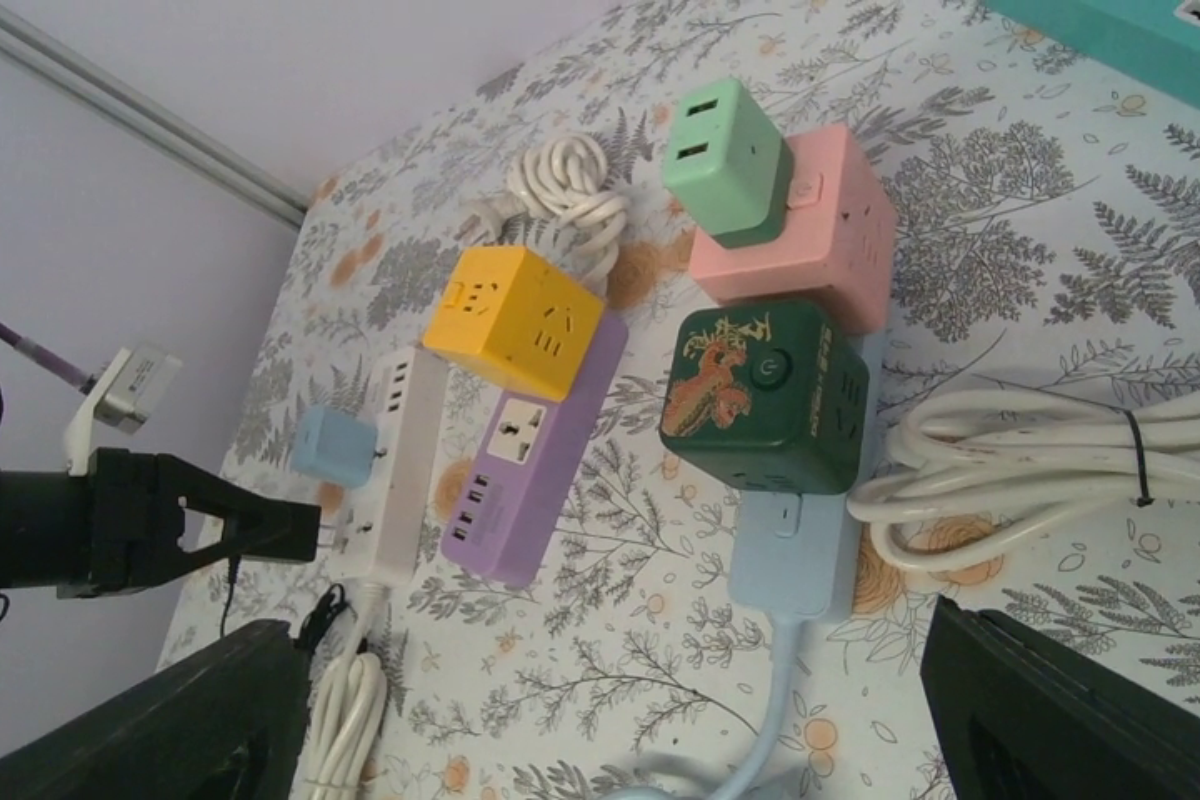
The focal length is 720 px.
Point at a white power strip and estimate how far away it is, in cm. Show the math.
Pixel: (379, 529)
Opposite edges: (369, 577), (415, 346)
Apparent span = √((415 − 369)² + (577 − 346)²) = 236 px
True span ≈ 15.5 cm
Depth = focal length × true span / apparent span = 720 × 15.5 / 236 = 47.3 cm
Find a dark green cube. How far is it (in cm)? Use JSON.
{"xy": [765, 392], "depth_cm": 23.9}
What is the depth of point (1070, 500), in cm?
23.0
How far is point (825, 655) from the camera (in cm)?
28.0
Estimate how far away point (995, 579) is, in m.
0.254
